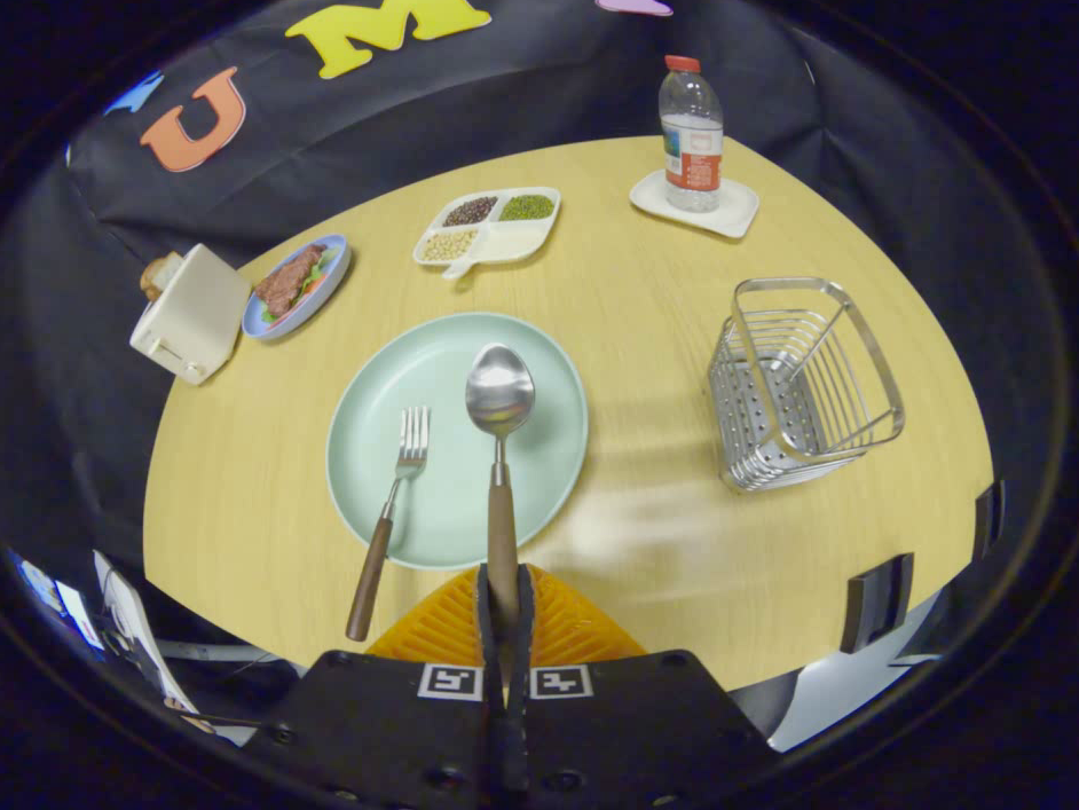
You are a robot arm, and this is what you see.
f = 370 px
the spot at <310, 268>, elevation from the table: 0.027 metres
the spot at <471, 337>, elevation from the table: 0.015 metres
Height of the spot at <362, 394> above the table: 0.019 metres
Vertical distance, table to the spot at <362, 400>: 0.017 metres
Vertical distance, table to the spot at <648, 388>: 0.000 metres
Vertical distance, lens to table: 0.237 metres
